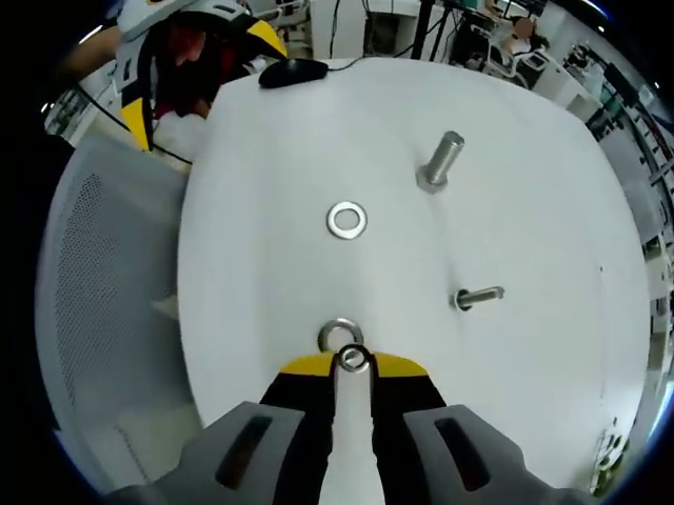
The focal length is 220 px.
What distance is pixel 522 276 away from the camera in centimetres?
17.7

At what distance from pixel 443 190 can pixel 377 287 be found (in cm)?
12.0

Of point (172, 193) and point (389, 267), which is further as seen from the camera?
point (172, 193)

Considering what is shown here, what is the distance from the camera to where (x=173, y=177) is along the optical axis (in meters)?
0.203

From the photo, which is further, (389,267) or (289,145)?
(289,145)

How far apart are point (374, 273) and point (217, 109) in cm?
33.9

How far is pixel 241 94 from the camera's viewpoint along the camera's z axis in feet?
0.856

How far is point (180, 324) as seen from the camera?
0.166 m

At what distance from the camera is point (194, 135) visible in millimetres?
549

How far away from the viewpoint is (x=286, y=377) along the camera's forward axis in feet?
0.249

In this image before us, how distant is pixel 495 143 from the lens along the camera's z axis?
230 millimetres

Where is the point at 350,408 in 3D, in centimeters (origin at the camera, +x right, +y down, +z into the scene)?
(0.4, 12.1, 14.8)

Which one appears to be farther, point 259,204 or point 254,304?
point 259,204

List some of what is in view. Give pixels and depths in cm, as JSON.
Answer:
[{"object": "desk", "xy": [263, 147], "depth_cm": 22.0}, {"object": "small bolt", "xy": [479, 298], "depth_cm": 13.5}, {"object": "small washer", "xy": [353, 359], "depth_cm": 12.6}, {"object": "large bolt", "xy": [442, 160], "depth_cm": 16.3}]

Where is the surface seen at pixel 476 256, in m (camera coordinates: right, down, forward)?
(0.123, -0.001, 0.184)

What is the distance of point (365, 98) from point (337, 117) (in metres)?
0.060

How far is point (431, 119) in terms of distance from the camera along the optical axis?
236 mm

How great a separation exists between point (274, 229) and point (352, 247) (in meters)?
0.071
